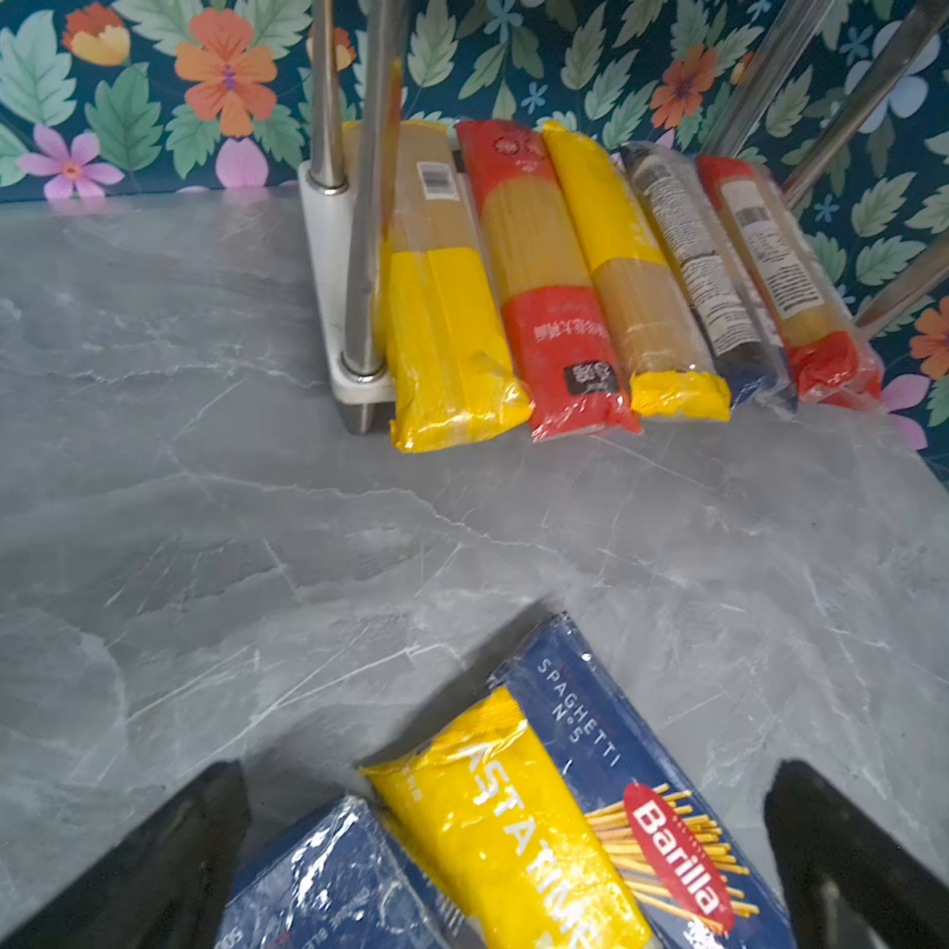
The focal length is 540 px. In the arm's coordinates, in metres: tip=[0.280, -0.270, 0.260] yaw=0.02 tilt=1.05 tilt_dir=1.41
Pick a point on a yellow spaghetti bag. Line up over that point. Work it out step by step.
Yellow spaghetti bag: at (481, 799)
Going straight down, the gripper lands at: (389, 821)
Offset right in the picture: about 0.044 m
Offset up in the picture: about 0.009 m
Picture right, in the arm's axes = (cos(yaw), sin(yaw)) = (cos(0.02), sin(0.02)) = (1.000, 0.020)
Picture up, in the arm's axes = (-sin(yaw), cos(yaw)) = (-0.020, 1.000)
Move = offset right * picture right + offset up * picture up = 0.044 * (1.000, 0.020) + 0.009 * (-0.020, 1.000) = (0.044, 0.010) m
Goal = tip + move = (0.280, -0.270) + (0.044, 0.010) = (0.324, -0.260) m
Distance to move = sqrt(0.044^2 + 0.010^2) = 0.045 m
Lined up to begin with (within 0.02 m)? 0.045 >= 0.02, so no
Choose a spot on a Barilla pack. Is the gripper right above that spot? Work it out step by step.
Barilla pack: at (716, 913)
Going straight down, the gripper lands at: (389, 821)
Offset right in the picture: about 0.179 m
Offset up in the picture: about -0.043 m
Picture right, in the arm's axes = (cos(yaw), sin(yaw)) = (cos(0.02), sin(0.02)) = (1.000, 0.020)
Picture up, in the arm's axes = (-sin(yaw), cos(yaw)) = (-0.020, 1.000)
Move = offset right * picture right + offset up * picture up = 0.179 * (1.000, 0.020) + (-0.043) * (-0.020, 1.000) = (0.180, -0.039) m
Goal = tip + move = (0.280, -0.270) + (0.180, -0.039) = (0.460, -0.309) m
Distance to move = sqrt(0.180^2 + (-0.039)^2) = 0.184 m
Lined up (within 0.02 m)? 0.184 >= 0.02, so no
